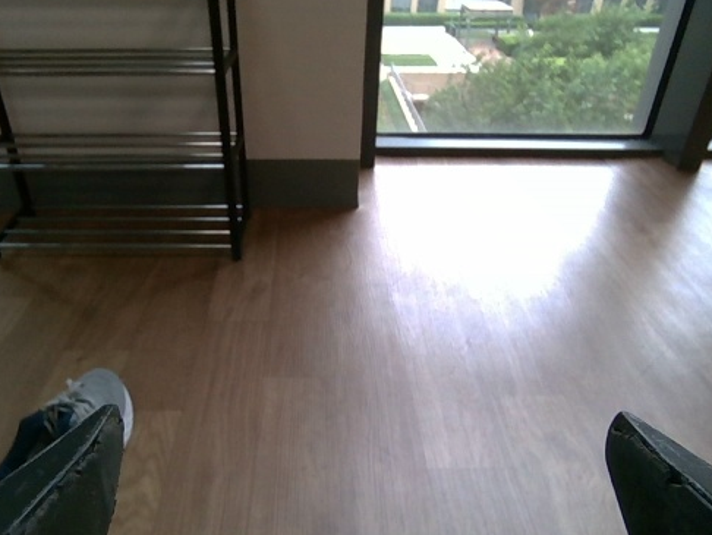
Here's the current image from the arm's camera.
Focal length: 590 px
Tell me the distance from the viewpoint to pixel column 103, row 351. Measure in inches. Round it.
34 in.
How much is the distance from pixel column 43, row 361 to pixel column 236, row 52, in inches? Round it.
The distance is about 27 in.
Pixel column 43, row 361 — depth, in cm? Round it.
84 cm.
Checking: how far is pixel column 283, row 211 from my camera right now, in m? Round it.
Roughly 1.33 m from the viewpoint.
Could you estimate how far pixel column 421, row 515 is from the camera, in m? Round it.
Its depth is about 0.66 m.
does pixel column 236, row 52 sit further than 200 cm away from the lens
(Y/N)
N
